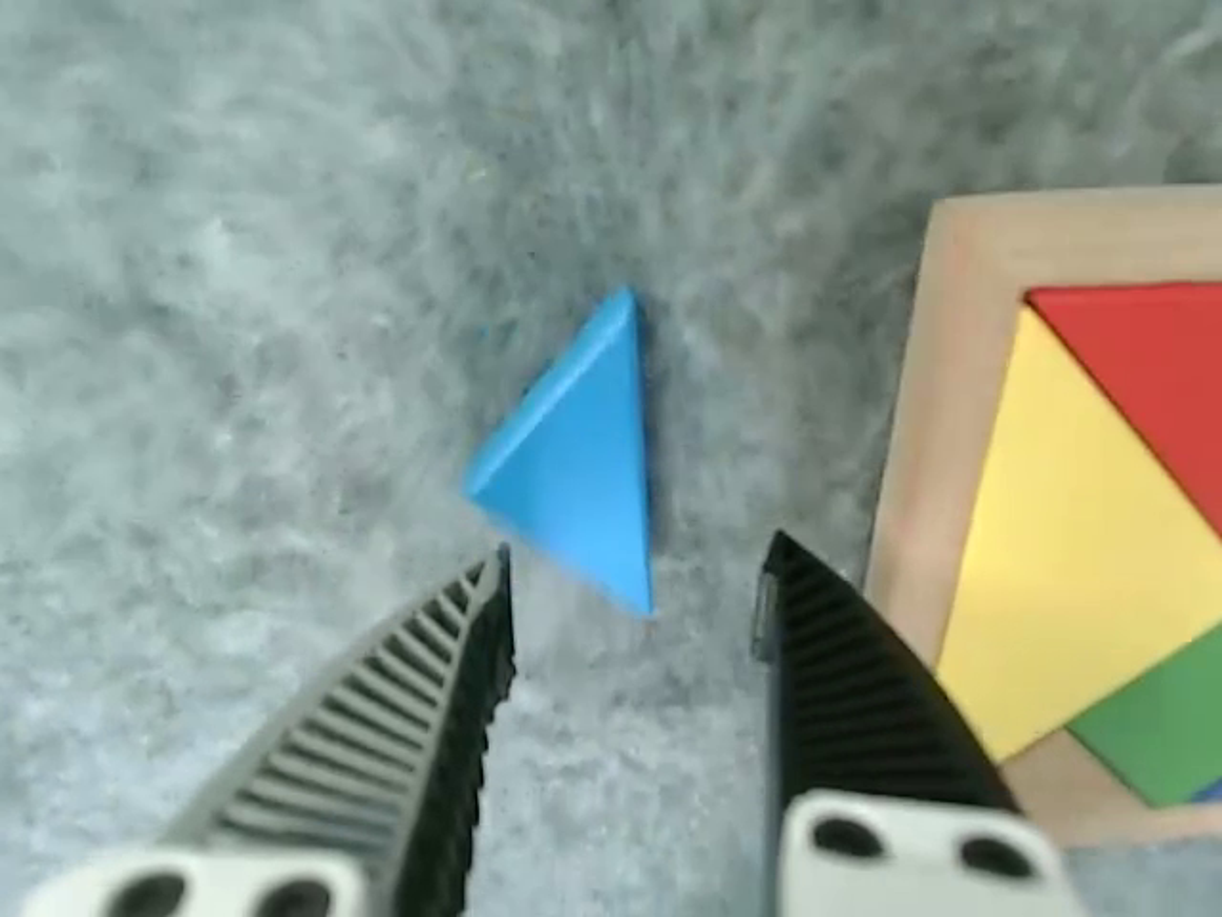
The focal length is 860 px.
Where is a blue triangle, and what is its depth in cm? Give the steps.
Location: (575, 461)
Edges: (475, 457), (646, 451)
Span in the image = √((646 − 475)² + (457 − 451)²) = 171 px
Physical span ≈ 2.5 cm
Depth = focal length × physical span ÷ span in the image = 860 × 2.5 ÷ 171 = 12.6 cm
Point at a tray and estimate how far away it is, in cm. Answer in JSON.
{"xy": [936, 383], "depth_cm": 11.4}
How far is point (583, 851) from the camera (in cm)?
17.2
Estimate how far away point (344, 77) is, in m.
0.10
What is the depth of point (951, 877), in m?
0.07
